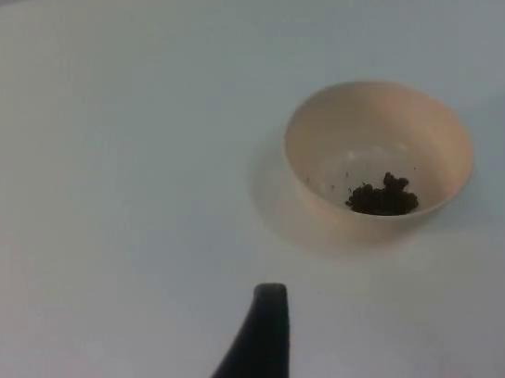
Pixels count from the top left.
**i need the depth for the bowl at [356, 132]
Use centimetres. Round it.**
51cm

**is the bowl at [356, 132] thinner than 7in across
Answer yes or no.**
yes

